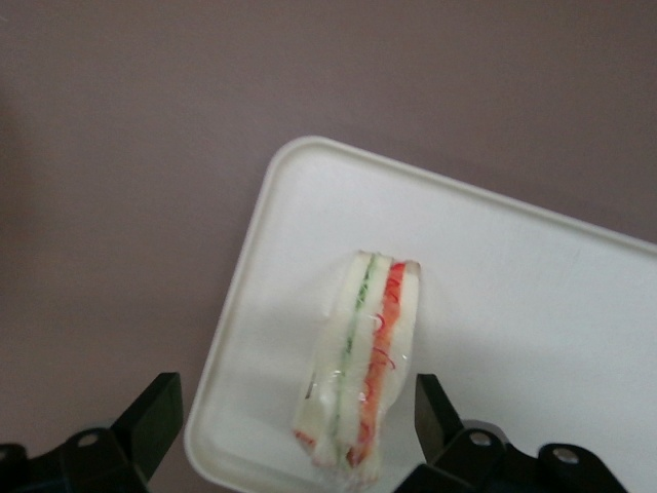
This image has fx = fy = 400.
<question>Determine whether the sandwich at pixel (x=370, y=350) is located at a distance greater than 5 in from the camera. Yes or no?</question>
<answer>Yes</answer>
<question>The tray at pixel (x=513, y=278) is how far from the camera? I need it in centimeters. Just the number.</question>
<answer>29.1</answer>
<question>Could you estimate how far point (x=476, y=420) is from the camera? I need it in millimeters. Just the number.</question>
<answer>294</answer>
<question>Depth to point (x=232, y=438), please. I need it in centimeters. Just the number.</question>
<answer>30.4</answer>
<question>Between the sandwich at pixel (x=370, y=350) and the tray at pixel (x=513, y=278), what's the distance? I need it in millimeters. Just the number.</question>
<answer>129</answer>
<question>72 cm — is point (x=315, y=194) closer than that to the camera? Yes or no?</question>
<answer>Yes</answer>
